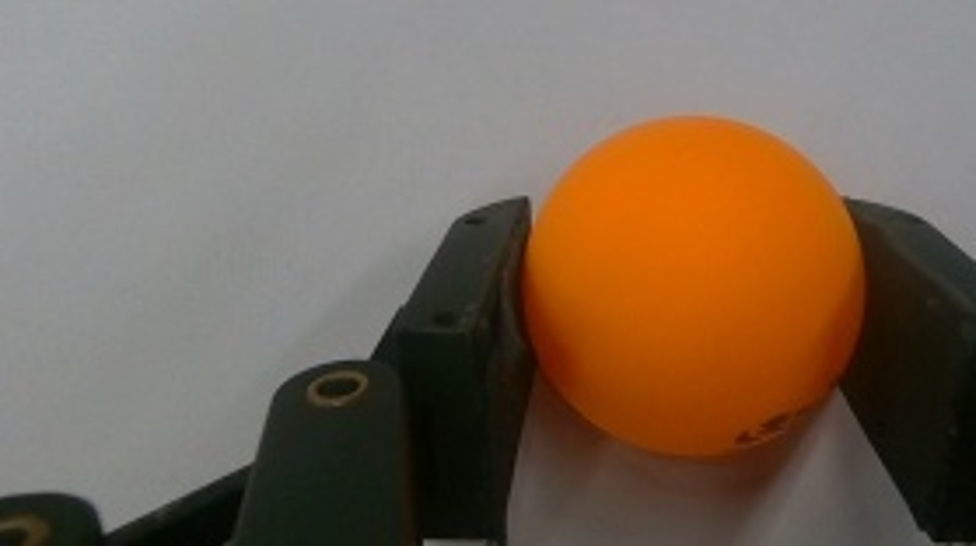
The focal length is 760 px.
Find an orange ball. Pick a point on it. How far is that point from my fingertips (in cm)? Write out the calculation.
Where the fingertips would meet: pixel (673, 265), depth ≈ 11.2 cm
Orange ball: pixel (694, 253), depth ≈ 8.1 cm
Ahead = object depth - fingertip depth = 8.1 - 11.2 = -3.1 cm
Right of the fingertips ≈ 0.0 cm
Down from the fingertips ≈ -0.2 cm
Straight-line distance = √(ahead² + right² + down²) = √((-3.1)² + 0.0² + (-0.2)²) = 3.1 cm
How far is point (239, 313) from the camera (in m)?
0.112
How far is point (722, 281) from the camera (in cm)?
8.1
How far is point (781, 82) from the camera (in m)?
0.129
